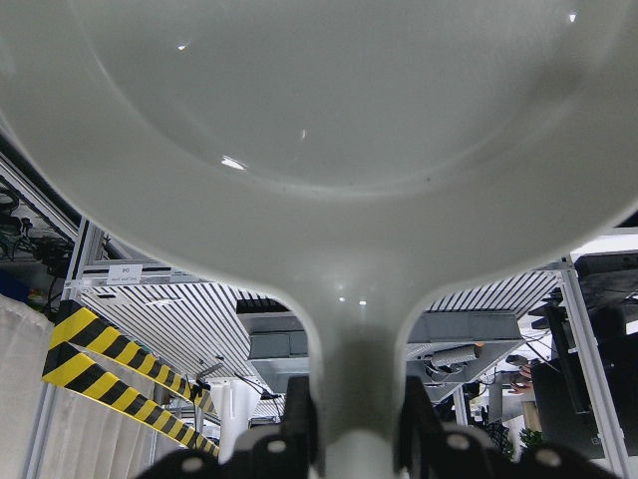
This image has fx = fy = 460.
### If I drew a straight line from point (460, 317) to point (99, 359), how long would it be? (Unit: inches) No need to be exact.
They're about 39 inches apart.

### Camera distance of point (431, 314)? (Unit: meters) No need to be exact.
Around 1.29 meters.

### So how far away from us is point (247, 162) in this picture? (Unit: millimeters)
189 millimeters.

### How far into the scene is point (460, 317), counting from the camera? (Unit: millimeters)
About 1287 millimeters from the camera.

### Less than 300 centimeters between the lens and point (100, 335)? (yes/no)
Yes

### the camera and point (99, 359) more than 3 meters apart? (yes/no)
No

